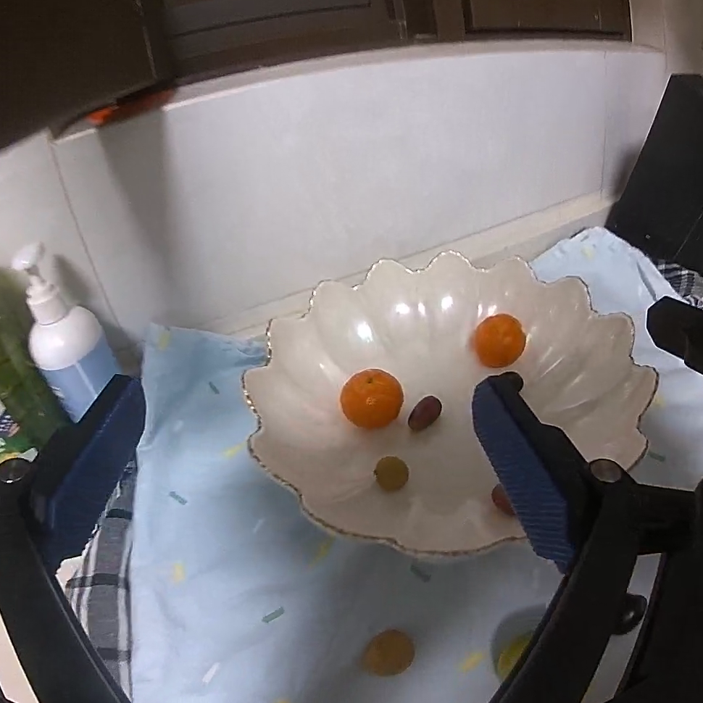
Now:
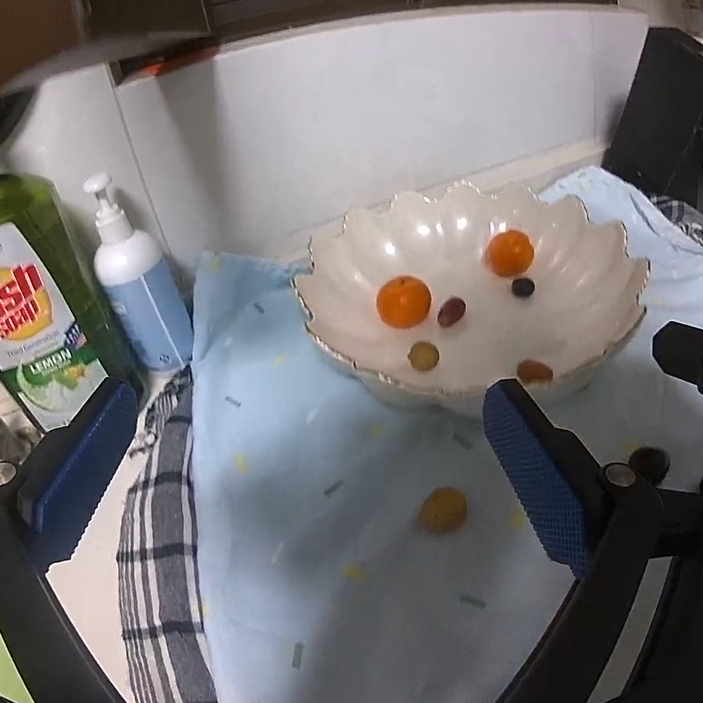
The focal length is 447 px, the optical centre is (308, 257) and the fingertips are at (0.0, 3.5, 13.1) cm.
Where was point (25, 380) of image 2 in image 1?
out of view
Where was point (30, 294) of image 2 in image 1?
out of view
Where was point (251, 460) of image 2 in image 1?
[191, 570]
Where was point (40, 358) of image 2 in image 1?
out of view
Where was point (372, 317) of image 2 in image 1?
[335, 416]
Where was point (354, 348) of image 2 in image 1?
[308, 460]
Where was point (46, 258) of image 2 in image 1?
out of view
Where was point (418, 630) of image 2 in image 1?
out of view
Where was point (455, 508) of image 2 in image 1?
[399, 658]
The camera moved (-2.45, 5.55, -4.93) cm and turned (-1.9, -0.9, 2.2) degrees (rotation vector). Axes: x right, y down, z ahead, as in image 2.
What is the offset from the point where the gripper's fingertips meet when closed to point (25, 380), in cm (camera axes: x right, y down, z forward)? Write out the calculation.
Same point in image 1: out of view, so can't triangulate
Depth by eye ~ 28.1 cm
Right of the camera ~ -21.5 cm
Down from the camera ~ 9.4 cm
Offset = (right, down, depth) - fingertips = (-21.5, 9.4, 28.1) - (0.0, 3.5, 13.1) = (-21.5, 5.9, 15.0) cm
If I closed now, would that point be between the fingertips? no
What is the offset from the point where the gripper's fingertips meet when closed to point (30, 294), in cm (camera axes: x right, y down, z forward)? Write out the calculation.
Same point in image 1: out of view, so can't triangulate
Depth by eye ~ 26.3 cm
Right of the camera ~ -19.1 cm
Down from the camera ~ 2.5 cm
Offset = (right, down, depth) - fingertips = (-19.1, 2.5, 26.3) - (0.0, 3.5, 13.1) = (-19.1, -1.0, 13.2) cm
If I closed now, would that point be between the fingertips? no
